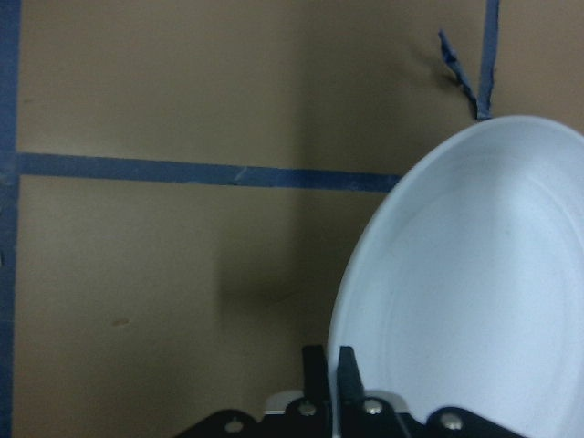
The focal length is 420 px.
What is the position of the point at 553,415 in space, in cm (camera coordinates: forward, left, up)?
(23.8, -14.6, -11.0)

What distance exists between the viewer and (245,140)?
0.693ft

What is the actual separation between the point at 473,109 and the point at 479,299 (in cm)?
10.7

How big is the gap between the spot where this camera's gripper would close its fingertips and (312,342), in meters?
0.07

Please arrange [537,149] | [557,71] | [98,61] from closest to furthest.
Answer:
1. [98,61]
2. [537,149]
3. [557,71]

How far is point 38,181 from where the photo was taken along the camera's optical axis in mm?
191

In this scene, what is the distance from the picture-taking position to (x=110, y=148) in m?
0.20

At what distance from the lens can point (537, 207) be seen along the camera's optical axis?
0.24 metres

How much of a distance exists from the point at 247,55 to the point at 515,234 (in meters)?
0.17

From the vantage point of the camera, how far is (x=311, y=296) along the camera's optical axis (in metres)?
0.22

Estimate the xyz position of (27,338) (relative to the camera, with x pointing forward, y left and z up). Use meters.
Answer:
(0.193, 0.122, -0.054)

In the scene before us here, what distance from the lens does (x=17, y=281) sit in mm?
191

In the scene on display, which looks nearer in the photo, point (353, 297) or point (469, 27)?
point (353, 297)

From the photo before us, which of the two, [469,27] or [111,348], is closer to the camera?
[111,348]

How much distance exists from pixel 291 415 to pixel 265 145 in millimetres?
137

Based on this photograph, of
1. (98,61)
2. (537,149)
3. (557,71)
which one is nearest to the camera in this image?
(98,61)

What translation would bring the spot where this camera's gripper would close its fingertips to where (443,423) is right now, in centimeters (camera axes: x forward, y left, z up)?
(-5.7, -2.4, 0.8)

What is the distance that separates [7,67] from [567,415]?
0.33 m

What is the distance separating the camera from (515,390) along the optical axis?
0.763 ft

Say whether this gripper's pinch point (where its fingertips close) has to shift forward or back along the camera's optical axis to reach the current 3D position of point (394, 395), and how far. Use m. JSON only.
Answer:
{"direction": "back", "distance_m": 0.027}

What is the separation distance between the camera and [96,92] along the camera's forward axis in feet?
0.64

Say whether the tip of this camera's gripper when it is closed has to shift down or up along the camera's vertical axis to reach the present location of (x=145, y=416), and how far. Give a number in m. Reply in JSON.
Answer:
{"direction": "down", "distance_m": 0.039}

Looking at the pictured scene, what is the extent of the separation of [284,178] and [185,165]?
0.05 m

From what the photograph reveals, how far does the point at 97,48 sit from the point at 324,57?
0.11 meters

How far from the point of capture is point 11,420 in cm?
19.4

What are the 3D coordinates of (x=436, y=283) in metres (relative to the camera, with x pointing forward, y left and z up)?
(0.223, -0.075, -0.033)
